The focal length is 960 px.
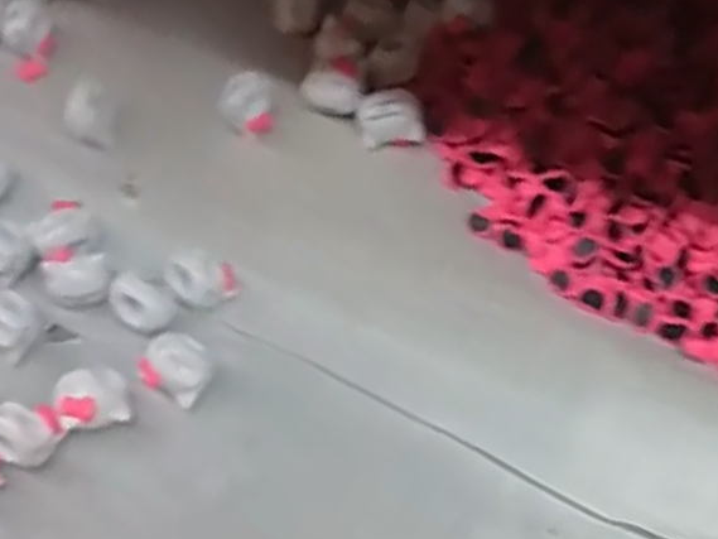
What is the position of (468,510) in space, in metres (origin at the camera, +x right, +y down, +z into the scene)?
(0.039, 0.085, 0.338)

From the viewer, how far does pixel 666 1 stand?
0.43 meters

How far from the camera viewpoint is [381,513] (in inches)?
13.20

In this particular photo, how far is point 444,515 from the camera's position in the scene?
0.34 metres

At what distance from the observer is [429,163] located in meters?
0.40

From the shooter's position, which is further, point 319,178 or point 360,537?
point 319,178

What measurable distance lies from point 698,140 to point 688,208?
34 mm

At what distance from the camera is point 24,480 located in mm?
333

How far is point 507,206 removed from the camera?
0.39 m

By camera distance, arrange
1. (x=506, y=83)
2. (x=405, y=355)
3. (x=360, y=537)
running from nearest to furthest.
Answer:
(x=360, y=537) < (x=405, y=355) < (x=506, y=83)

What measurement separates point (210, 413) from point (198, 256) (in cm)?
6.2

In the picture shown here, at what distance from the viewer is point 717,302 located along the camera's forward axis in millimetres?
362

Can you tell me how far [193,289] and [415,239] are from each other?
0.298ft

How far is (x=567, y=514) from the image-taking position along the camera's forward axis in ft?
1.11

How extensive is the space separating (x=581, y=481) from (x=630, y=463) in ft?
0.06

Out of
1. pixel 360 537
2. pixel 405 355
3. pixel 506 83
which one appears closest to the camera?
pixel 360 537

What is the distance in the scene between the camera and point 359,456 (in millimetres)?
348

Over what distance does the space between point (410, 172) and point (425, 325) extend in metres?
0.07

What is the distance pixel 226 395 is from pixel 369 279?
2.84 inches

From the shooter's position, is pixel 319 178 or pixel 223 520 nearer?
pixel 223 520

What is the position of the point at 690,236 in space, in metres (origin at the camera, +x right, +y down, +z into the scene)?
(0.125, -0.012, 0.370)

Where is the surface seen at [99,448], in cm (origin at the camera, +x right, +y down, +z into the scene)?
(-9.4, 6.5, 34.1)

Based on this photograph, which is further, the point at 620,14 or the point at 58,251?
the point at 620,14
